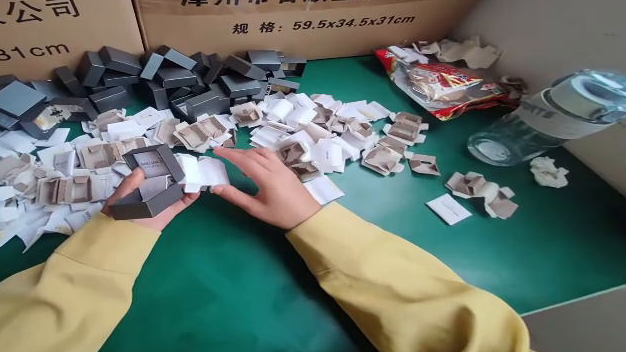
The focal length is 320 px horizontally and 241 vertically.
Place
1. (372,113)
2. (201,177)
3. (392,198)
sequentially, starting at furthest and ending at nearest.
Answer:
(372,113) → (392,198) → (201,177)

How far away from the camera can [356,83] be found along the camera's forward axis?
631mm

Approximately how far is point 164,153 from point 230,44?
11.99 inches

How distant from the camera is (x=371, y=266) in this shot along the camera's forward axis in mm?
347

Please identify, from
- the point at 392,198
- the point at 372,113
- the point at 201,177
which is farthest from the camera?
the point at 372,113

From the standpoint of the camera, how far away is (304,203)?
35.7cm

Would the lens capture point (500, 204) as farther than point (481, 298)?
Yes

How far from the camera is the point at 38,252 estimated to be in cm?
32.6

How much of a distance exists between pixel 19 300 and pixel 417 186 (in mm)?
467

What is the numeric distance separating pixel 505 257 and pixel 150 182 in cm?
42.4

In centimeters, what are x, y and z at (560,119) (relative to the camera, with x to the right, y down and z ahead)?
(27.4, -9.1, 42.9)

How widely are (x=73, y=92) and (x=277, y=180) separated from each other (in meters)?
0.34

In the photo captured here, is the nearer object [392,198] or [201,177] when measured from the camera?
[201,177]

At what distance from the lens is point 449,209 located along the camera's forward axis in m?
0.48

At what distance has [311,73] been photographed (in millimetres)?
662

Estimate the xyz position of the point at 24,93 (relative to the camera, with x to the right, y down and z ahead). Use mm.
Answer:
(-366, -131, 322)

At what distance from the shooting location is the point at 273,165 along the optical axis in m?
0.35

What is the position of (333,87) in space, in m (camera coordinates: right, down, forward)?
(0.045, -0.235, 0.640)

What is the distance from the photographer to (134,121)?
1.312 ft

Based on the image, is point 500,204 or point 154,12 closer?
point 154,12

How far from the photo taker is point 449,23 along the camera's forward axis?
0.62 m

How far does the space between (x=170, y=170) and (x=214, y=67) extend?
266 mm

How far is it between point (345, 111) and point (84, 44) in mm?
417
